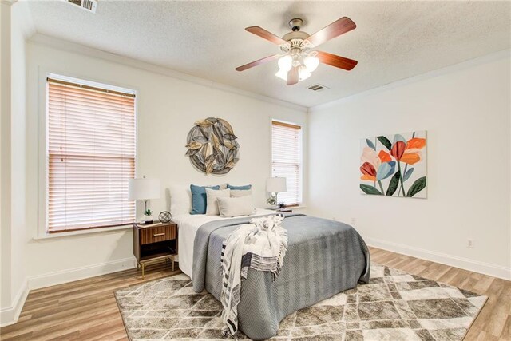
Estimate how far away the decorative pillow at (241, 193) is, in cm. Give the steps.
Opposite edges: (230, 193), (252, 193)
Real size ≈ 34.5 cm
Size in pixels = 252 − 230 = 22 px
Focal length ≈ 250 px
Depth = focal length × real size ÷ size in pixels = 250 × 34.5 ÷ 22 = 392.0 cm
